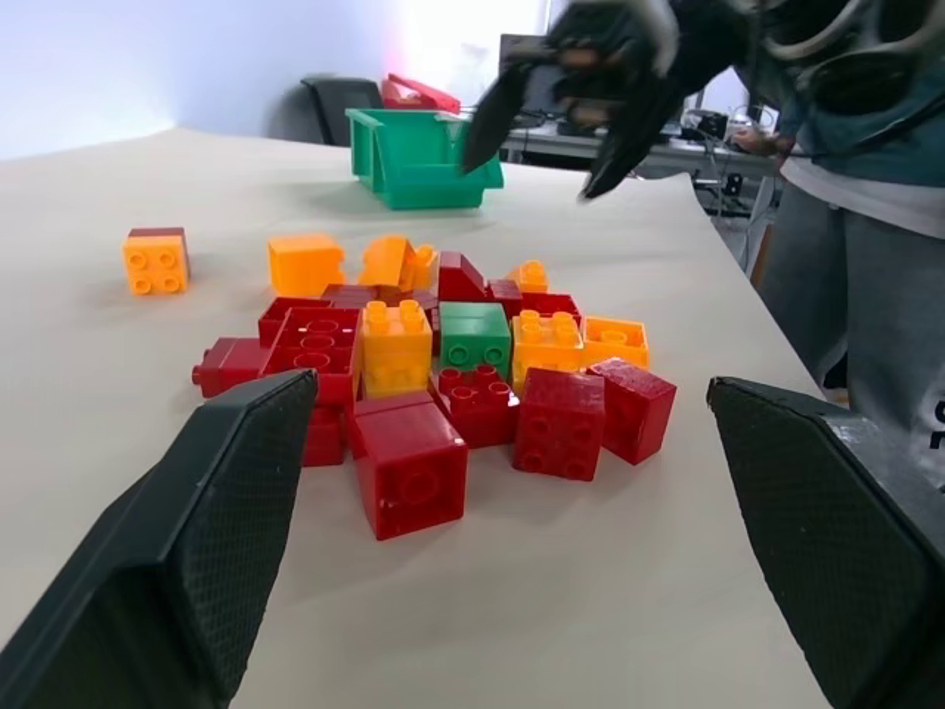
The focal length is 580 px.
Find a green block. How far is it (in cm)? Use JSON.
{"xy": [474, 328], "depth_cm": 25.1}
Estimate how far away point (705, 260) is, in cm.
49.2
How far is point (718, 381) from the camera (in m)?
0.102
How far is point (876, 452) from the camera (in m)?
0.068
